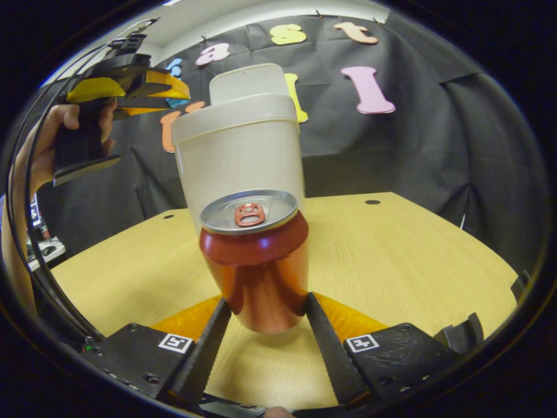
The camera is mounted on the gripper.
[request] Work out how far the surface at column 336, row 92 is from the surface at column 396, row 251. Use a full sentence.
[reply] The direct distance between the surface at column 336, row 92 and the surface at column 396, row 251 works out to 70.3 cm.
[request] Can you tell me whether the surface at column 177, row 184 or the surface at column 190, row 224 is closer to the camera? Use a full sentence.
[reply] In the comparison between the surface at column 177, row 184 and the surface at column 190, row 224, the closer to the camera is the surface at column 190, row 224.
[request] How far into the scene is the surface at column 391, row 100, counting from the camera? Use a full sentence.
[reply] Measured from the camera, the surface at column 391, row 100 is 51.3 cm away.
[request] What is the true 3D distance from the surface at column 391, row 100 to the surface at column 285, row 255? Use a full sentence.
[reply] The distance separating the surface at column 391, row 100 and the surface at column 285, row 255 is roughly 81.8 cm.
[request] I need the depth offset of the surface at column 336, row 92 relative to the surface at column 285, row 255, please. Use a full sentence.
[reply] The camera's distance to the surface at column 336, row 92 is greater than its distance to the surface at column 285, row 255 by 50.5 cm.
